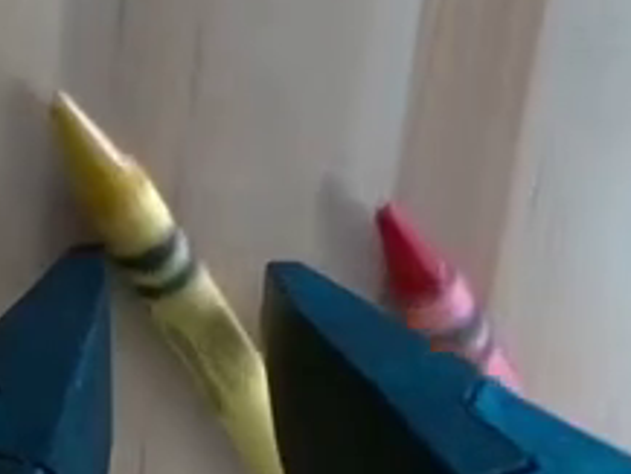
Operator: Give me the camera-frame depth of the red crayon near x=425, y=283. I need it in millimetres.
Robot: Its depth is about 125 mm.
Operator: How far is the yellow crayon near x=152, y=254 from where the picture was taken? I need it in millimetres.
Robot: The depth is 112 mm.
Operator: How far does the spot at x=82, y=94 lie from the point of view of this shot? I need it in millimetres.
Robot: Looks like 106 mm.
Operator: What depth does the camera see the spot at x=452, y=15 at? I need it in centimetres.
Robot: It's 12.1 cm away.
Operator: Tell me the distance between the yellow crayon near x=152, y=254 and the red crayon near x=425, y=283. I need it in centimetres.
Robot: I'd say 3.5 cm.
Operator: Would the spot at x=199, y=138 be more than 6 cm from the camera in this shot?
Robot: Yep
